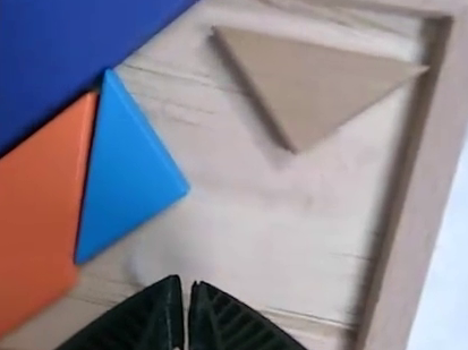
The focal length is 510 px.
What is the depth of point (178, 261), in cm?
13.6
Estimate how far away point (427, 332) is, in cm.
13.6
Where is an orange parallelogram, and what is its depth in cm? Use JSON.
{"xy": [28, 232], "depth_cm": 13.3}
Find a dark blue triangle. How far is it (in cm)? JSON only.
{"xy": [67, 33], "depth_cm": 12.3}
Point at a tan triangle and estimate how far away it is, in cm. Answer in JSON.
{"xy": [311, 77], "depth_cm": 12.4}
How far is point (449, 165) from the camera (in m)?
0.126
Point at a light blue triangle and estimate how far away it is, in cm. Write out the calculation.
Position in the image: (124, 175)
Edges: (88, 166), (184, 180)
Size in the image = √((184 - 88)² + (180 - 166)²) = 97 px
True size ≈ 2.4 cm
Depth = focal length × true size / size in the image = 510 × 2.4 / 97 = 12.6 cm
